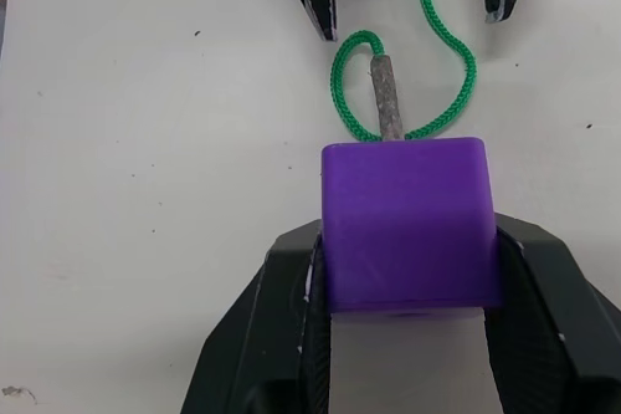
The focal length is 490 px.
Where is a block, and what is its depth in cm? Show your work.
Pixel: (409, 225)
Opposite edges: (323, 230), (494, 221)
Apparent span = √((494 − 323)² + (230 − 221)²) = 171 px
Real span ≈ 2.8 cm
Depth = focal length × real span / apparent span = 490 × 2.8 / 171 = 8.0 cm
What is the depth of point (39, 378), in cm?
10.1
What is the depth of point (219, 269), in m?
0.106
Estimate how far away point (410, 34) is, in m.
0.123
